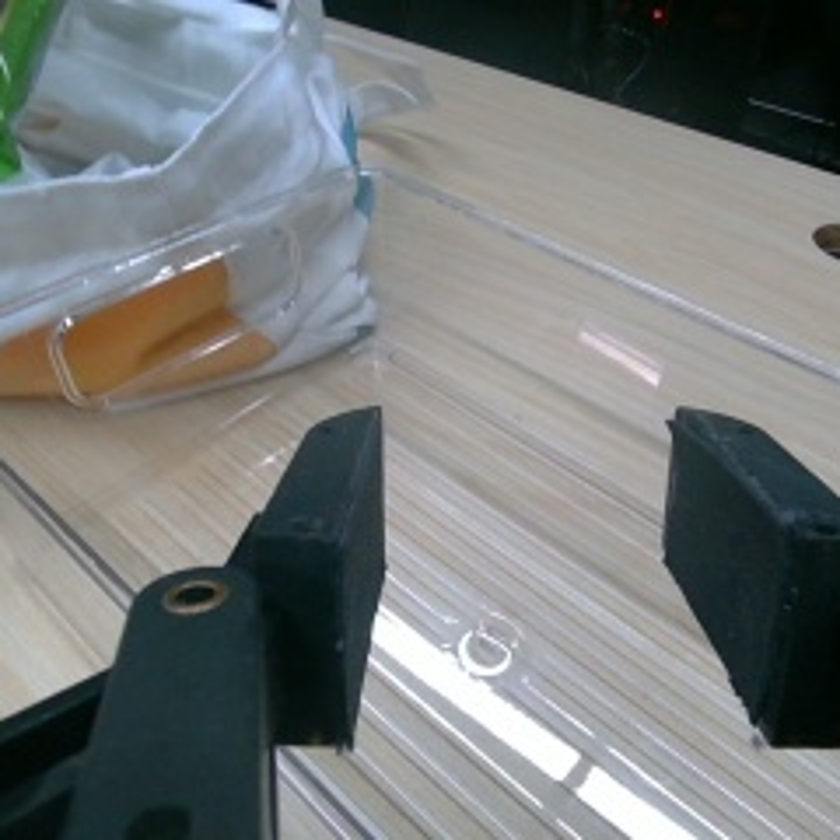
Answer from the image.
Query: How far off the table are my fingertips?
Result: 0.112 m
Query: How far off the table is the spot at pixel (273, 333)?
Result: 0.021 m
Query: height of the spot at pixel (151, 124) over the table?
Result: 0.048 m
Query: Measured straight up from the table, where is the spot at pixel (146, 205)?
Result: 0.090 m
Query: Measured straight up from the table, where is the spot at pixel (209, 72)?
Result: 0.074 m
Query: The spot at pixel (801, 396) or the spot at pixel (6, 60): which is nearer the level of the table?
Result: the spot at pixel (801, 396)
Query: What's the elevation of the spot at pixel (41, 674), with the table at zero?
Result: 0.000 m
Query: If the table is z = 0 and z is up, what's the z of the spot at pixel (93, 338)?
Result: 0.042 m
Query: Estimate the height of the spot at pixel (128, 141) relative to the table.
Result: 0.037 m
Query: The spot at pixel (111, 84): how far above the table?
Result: 0.058 m
